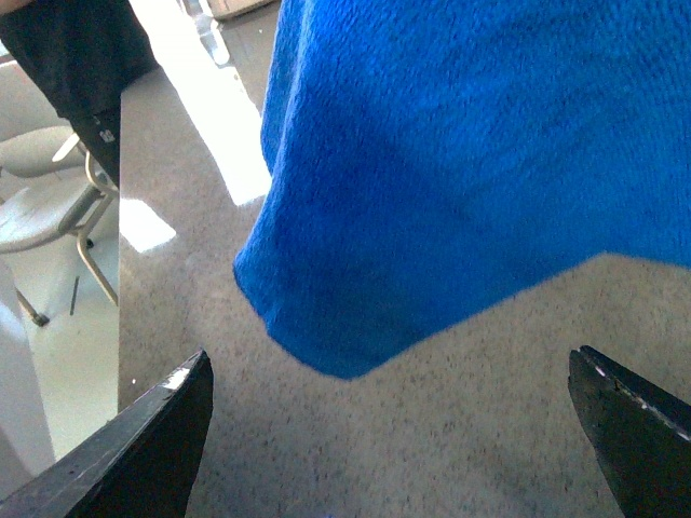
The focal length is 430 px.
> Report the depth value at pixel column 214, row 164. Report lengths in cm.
Its depth is about 70.3 centimetres.
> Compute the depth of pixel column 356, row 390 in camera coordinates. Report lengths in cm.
I'd say 34.6 centimetres.
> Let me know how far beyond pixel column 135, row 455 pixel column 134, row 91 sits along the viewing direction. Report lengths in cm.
109.8 centimetres, approximately.
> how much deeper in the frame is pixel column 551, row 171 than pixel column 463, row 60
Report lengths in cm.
My estimate is 2.2 centimetres.
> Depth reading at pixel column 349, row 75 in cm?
11.6 centimetres.
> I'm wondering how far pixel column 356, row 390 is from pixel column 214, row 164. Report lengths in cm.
I get 49.8 centimetres.
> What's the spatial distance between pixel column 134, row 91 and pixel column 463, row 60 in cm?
approx 129.1 centimetres
